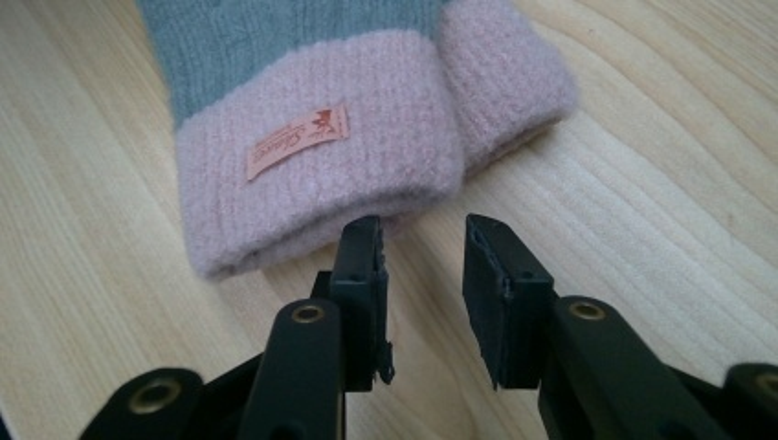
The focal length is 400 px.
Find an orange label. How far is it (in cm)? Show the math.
Position in the image: (300, 142)
Edges: (248, 160), (346, 117)
Span in pixels = sqrt((346 - 248)**2 + (160 - 117)**2) = 107 px
Real span ~ 3.1 cm
Distance from the camera = focal length * real span / span in pixels = 400 * 3.1 / 107 = 11.6 cm
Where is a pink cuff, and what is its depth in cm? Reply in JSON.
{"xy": [322, 193], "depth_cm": 10.6}
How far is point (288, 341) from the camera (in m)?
0.061
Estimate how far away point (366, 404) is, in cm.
12.0
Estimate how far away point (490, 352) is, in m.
0.079
